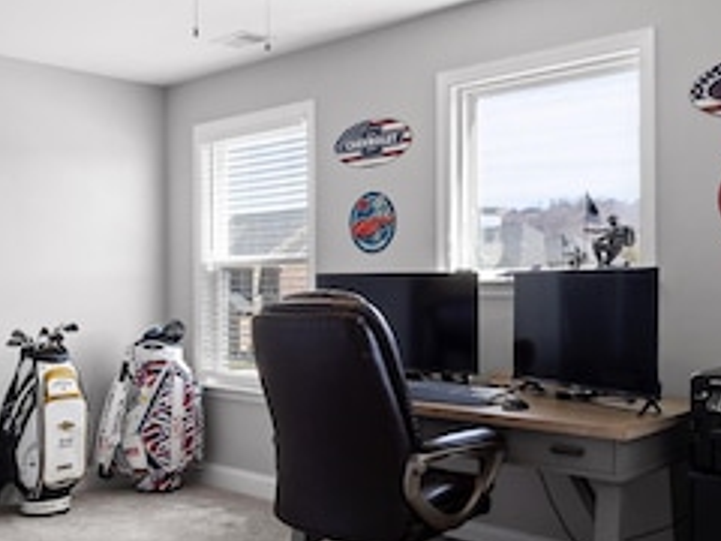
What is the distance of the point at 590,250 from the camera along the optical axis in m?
3.77

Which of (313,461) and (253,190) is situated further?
(253,190)

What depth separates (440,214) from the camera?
4289mm

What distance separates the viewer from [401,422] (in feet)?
8.64

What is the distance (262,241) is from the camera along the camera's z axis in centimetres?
527

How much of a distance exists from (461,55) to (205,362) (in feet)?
8.18

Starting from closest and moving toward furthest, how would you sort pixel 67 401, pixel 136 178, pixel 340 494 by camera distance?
pixel 340 494
pixel 67 401
pixel 136 178

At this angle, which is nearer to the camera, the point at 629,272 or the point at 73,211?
the point at 629,272

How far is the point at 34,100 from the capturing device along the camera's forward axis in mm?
5130

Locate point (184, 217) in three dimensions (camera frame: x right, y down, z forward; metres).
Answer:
(-1.12, -0.33, 5.66)

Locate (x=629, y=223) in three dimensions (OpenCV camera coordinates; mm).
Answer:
(1089, -187, 3705)

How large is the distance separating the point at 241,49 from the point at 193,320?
1.69 metres

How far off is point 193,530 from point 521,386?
72.4 inches

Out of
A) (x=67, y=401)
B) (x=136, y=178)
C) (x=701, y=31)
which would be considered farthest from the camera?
(x=136, y=178)

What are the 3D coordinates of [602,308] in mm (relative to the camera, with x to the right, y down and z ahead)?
(882, 140, 3329)

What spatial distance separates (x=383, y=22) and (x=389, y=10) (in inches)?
8.2

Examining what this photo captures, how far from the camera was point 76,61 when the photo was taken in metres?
5.14

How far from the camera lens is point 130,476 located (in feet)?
16.9

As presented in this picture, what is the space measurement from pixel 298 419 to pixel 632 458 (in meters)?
1.04

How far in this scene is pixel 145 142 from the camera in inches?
223

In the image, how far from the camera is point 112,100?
5.51m

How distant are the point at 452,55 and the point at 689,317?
5.43 ft

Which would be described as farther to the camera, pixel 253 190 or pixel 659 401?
pixel 253 190
